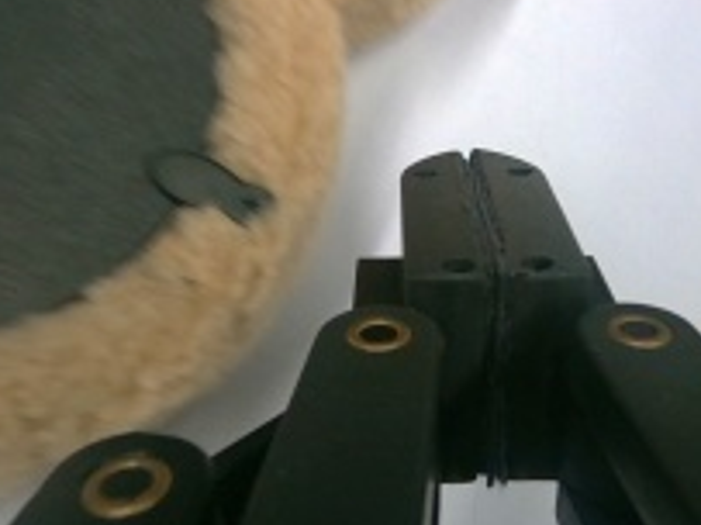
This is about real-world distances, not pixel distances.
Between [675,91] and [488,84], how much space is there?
44mm

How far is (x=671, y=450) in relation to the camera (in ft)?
0.192

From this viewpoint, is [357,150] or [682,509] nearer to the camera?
[682,509]

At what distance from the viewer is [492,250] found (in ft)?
0.281

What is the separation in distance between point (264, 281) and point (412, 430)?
0.238 feet

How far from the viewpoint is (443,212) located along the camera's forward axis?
94 mm

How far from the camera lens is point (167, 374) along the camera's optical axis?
128mm

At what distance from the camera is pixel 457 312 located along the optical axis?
0.081 meters

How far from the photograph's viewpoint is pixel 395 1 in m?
0.153

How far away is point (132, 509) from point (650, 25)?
156mm

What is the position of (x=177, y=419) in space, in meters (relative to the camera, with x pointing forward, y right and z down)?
(0.132, -0.029, 0.027)

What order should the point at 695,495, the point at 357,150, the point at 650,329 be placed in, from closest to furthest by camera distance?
the point at 695,495 < the point at 650,329 < the point at 357,150

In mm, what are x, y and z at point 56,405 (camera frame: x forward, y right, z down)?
(124, -47, 23)

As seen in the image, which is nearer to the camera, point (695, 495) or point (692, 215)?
point (695, 495)

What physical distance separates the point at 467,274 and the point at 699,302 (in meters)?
0.094

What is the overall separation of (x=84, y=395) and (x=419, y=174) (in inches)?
2.59

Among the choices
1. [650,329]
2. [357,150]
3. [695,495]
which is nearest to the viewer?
[695,495]

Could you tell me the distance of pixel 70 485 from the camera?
6.3cm

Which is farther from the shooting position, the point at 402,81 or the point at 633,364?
the point at 402,81

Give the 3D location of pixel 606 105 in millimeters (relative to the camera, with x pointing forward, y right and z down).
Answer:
(161, 57, -35)

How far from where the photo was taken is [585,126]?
0.159m

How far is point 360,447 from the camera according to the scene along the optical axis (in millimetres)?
62
